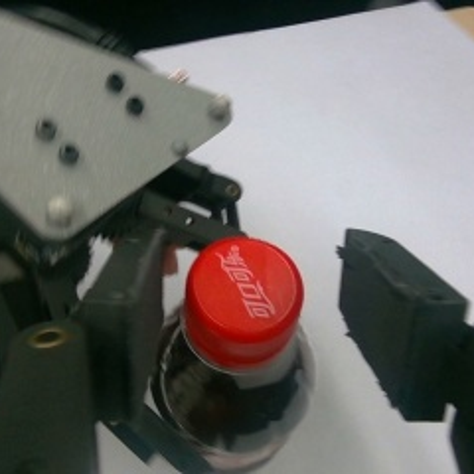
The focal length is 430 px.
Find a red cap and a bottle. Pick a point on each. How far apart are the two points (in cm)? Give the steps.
Red cap: pixel (241, 281), depth ≈ 11.1 cm
Bottle: pixel (234, 378), depth ≈ 12.6 cm
Difference across the image ≈ 3.0 cm
Depth difference = 12.6 - 11.1 = 1.5 cm
Total distance = sqrt(difference across the image^2 + depth difference^2) = sqrt(3.0^2 + 1.5^2) = 3.4 cm
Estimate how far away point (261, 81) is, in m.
0.44
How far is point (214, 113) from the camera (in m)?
0.11
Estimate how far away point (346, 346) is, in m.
0.28
